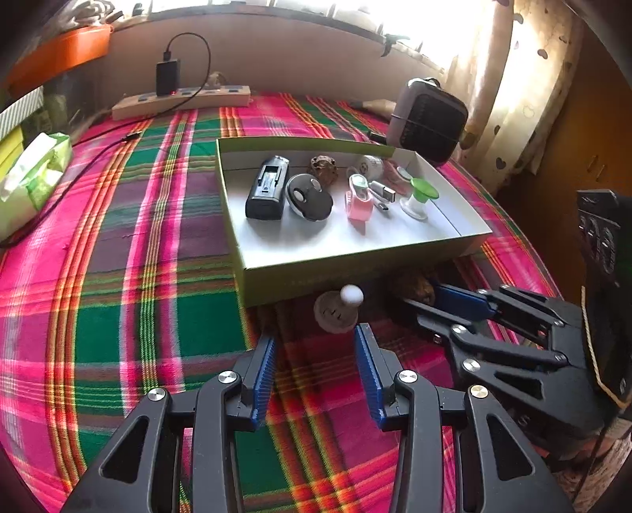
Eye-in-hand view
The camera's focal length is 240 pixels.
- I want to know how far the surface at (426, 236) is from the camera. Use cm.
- 21.9 centimeters.
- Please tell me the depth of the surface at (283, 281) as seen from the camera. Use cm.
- Depth: 12.2 centimeters.
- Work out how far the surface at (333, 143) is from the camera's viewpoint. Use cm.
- About 22.5 centimeters from the camera.
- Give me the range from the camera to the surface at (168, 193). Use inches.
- The surface at (168, 193) sits about 6.9 inches away.
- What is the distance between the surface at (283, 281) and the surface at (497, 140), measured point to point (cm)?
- About 99.1 centimeters.
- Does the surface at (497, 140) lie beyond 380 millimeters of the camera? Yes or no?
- yes
